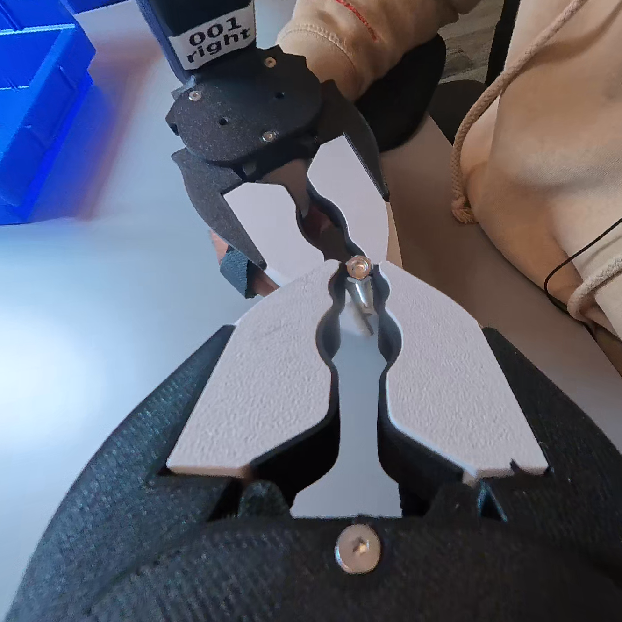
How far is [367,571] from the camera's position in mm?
51

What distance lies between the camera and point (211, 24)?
0.157 meters

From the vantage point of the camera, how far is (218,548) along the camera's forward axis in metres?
0.054

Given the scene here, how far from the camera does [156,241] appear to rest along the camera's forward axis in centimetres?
31.1

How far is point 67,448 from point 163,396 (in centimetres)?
21.4

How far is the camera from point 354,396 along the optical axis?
0.755 ft

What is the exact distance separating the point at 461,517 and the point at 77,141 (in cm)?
44.5

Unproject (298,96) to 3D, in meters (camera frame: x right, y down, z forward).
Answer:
(-0.005, -0.106, 0.182)

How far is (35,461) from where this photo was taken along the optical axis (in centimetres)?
25.3

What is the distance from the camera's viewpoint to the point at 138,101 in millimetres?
393

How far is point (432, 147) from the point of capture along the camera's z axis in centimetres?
30.3

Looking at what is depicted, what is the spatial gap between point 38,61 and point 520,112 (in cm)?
45.2

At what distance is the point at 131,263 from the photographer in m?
0.305

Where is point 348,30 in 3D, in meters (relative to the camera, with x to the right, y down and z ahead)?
(0.029, -0.207, 0.264)

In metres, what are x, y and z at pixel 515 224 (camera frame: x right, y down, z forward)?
(0.137, -0.058, 0.231)

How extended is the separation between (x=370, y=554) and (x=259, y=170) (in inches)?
6.79

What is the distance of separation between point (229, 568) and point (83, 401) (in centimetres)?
24.9
